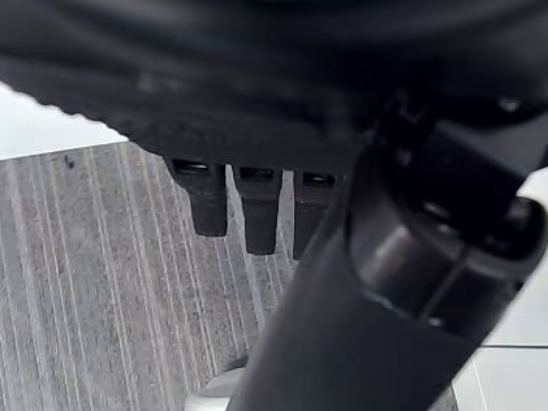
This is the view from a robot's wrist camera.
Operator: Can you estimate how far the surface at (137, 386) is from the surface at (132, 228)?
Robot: Best guess: 234 millimetres.
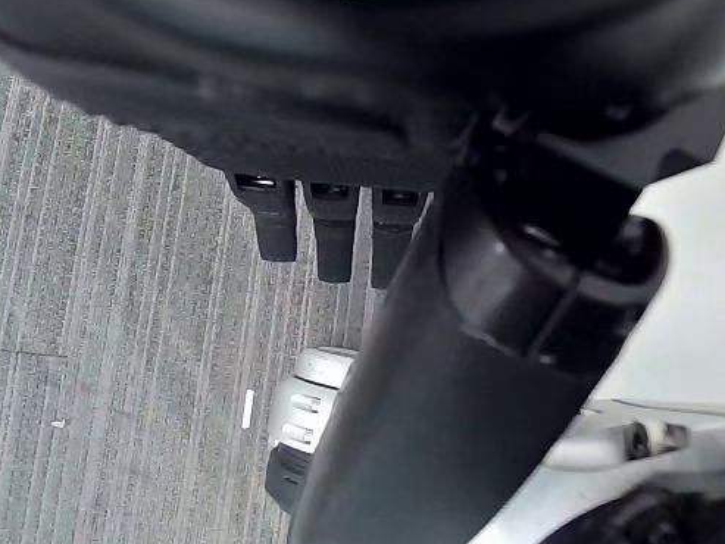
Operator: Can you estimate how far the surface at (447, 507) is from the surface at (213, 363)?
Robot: Best guess: 556 millimetres.
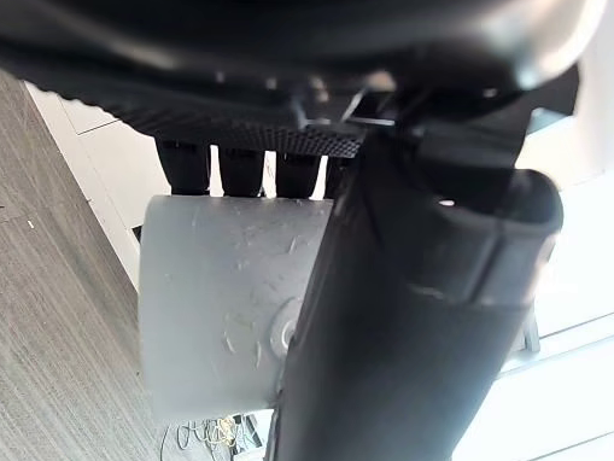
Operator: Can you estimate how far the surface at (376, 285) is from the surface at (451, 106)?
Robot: Best guess: 29 millimetres.
